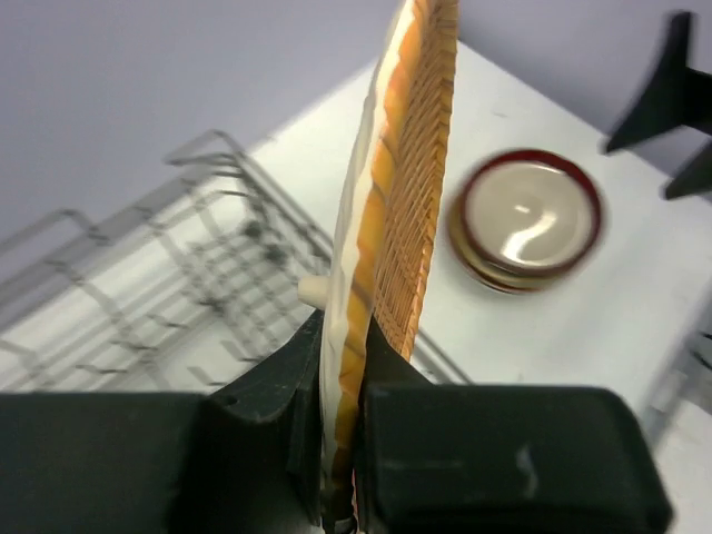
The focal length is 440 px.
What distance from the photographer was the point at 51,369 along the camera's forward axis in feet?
1.803

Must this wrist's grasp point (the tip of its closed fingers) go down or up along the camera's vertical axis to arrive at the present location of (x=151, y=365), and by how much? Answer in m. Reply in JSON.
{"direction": "down", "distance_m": 0.103}

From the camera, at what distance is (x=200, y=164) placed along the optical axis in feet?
2.160

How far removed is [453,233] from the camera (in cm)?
62.2

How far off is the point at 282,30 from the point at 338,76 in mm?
178

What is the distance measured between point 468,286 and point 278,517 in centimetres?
59.3

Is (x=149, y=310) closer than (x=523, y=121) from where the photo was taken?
Yes

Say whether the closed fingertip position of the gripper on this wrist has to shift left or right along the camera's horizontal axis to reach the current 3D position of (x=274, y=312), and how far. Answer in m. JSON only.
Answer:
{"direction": "left", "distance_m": 0.110}

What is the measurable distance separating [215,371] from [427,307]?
0.982 ft

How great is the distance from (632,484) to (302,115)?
2.592ft

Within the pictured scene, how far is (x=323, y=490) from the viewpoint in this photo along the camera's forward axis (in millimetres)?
97

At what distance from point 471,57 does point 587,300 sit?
516 mm

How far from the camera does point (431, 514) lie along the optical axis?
2.9cm

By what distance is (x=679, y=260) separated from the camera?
672mm

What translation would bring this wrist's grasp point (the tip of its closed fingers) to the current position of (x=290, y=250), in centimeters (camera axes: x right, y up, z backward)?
(-9.4, 4.8, -48.8)

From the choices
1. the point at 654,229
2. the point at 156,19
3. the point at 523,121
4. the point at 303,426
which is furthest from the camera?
the point at 523,121

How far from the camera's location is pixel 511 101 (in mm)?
794

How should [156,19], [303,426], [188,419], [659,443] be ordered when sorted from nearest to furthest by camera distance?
[188,419] < [303,426] < [156,19] < [659,443]

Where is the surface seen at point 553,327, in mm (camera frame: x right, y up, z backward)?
(277, -78, -616)

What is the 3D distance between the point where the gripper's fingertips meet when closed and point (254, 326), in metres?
0.459

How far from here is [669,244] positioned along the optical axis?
68.4 cm

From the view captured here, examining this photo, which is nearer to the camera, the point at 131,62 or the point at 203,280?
the point at 131,62

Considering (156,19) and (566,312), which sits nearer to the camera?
(156,19)

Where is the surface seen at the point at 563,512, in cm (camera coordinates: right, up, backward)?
(1.4, -1.6, -2.9)

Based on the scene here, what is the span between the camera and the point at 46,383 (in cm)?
54.1

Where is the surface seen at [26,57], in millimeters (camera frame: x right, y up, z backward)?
(-310, 200, -400)

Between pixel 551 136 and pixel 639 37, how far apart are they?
191mm
